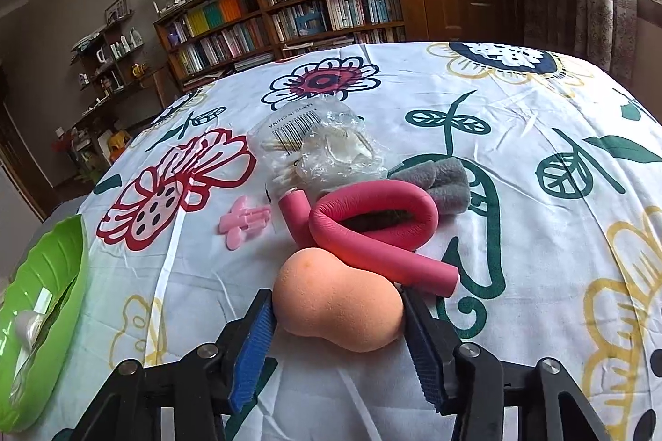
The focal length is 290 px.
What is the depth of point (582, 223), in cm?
12.7
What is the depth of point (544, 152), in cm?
17.0
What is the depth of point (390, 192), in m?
0.133
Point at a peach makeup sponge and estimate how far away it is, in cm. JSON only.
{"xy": [332, 300], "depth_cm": 10.5}
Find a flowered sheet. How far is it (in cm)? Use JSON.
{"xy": [578, 248], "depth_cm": 11.9}
